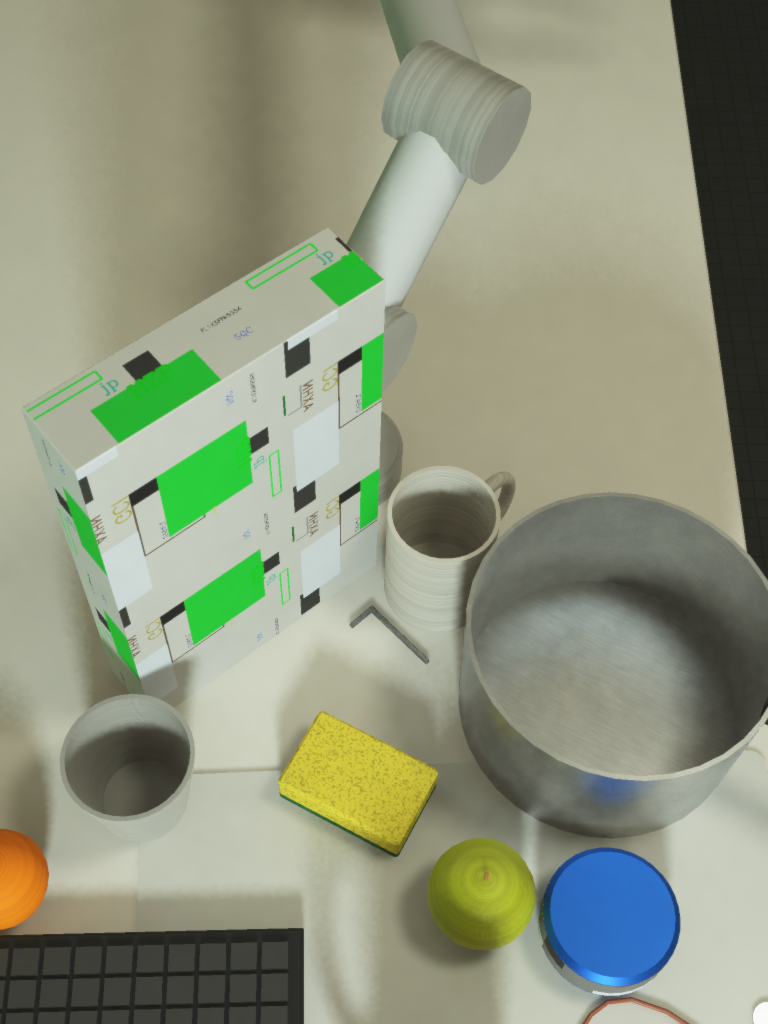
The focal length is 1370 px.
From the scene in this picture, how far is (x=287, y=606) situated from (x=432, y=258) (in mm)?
368

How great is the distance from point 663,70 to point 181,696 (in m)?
0.763

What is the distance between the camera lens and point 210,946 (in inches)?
33.26

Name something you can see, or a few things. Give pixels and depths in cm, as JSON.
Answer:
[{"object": "pot", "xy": [613, 662], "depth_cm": 96.6}, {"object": "sponge", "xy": [358, 783], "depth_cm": 89.0}]

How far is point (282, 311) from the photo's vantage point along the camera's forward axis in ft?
2.387

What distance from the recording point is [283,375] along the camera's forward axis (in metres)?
0.738

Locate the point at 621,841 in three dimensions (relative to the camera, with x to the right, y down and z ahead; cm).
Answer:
(15.6, 21.7, 90.2)

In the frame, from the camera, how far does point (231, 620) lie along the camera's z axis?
0.909 meters

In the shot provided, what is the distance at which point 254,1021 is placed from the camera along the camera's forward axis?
0.822 m

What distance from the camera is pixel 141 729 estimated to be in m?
0.891

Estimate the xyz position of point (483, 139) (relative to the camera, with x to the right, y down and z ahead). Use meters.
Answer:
(0.061, -0.228, 0.839)

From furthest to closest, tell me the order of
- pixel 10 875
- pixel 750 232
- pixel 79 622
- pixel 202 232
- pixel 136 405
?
pixel 750 232, pixel 202 232, pixel 79 622, pixel 10 875, pixel 136 405

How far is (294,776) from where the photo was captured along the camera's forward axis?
0.892 m

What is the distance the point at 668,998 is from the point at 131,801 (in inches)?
14.35

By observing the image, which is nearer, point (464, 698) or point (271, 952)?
point (271, 952)

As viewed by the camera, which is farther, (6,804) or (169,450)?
(6,804)

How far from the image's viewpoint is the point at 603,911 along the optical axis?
84.3 centimetres

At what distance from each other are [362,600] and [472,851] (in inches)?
8.75
